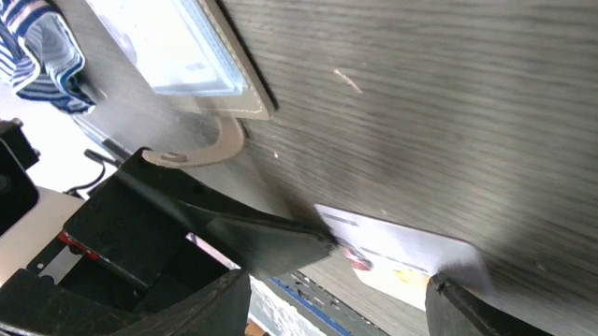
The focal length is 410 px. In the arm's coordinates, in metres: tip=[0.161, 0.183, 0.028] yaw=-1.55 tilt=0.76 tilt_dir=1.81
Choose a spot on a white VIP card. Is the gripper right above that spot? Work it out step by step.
White VIP card: at (395, 253)
Spot straight below the gripper: (380, 236)
Error right in the picture ~ 0.008 m
Error up in the picture ~ -0.005 m
Picture right, in the arm's axes = (cos(yaw), sin(yaw)) = (cos(-1.55), sin(-1.55)) = (0.021, -1.000)
Picture up, in the arm's axes = (-sin(yaw), cos(yaw)) = (1.000, 0.021)
Move = error right * picture right + error up * picture up = 0.008 * (0.021, -1.000) + (-0.005) * (1.000, 0.021) = (-0.005, -0.008) m
Goal = tip + move = (0.161, 0.183) + (-0.005, -0.008) = (0.156, 0.175) m
Distance to move = sqrt((-0.005)**2 + (-0.008)**2) = 0.009 m
Lined up (within 0.02 m)? 0.009 < 0.02, so yes
